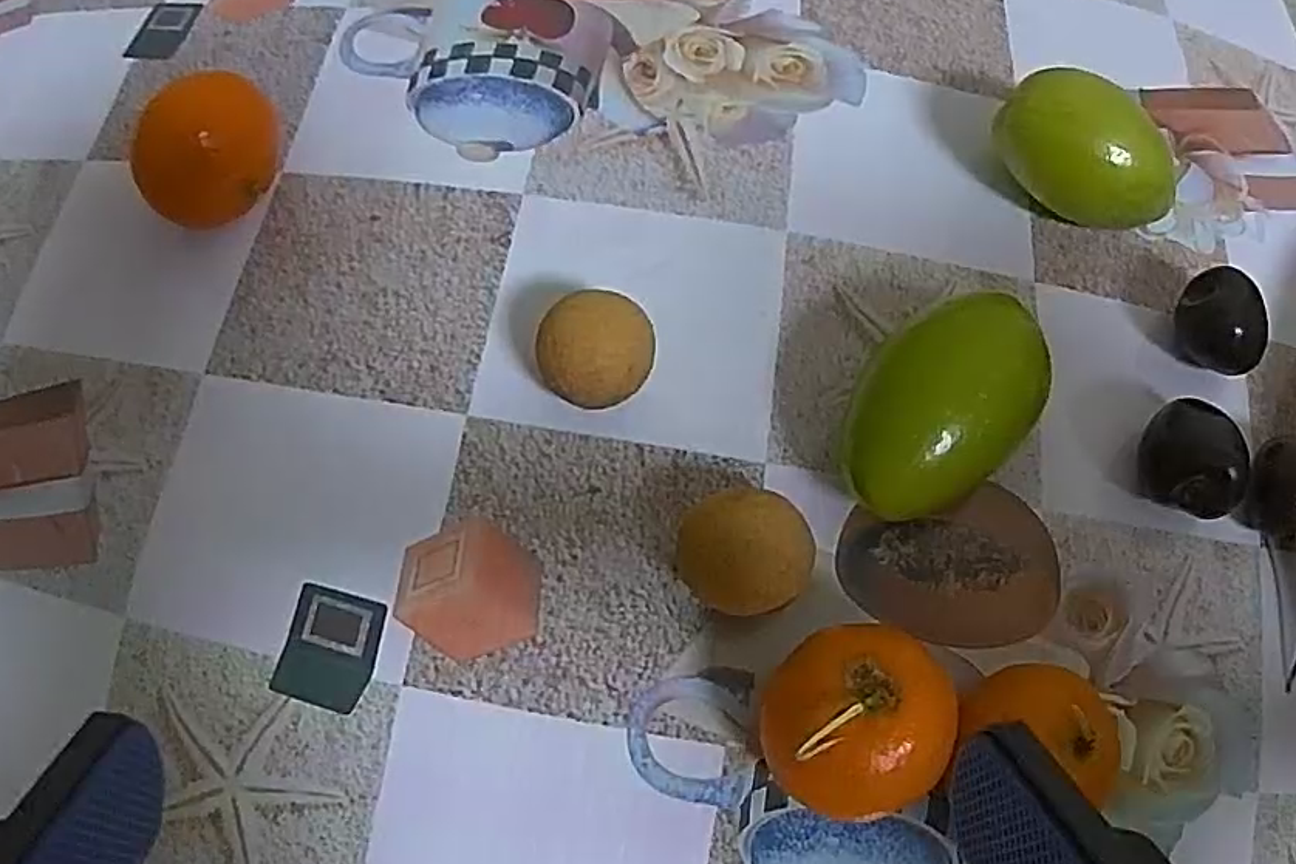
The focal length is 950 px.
If the gripper drifted off the orange at pixel (x=209, y=139) and ended up over the green fruit at pixel (x=948, y=397), which way did it drift, right or left? right
To move the small tan fruit at pixel (x=743, y=544) onto the spot of the green fruit at pixel (x=948, y=397) by the shortest path, which way does it go in the image, right or left? right
False or true: from the camera, it is false that the orange at pixel (x=209, y=139) is left of the small tan fruit at pixel (x=743, y=544)? false
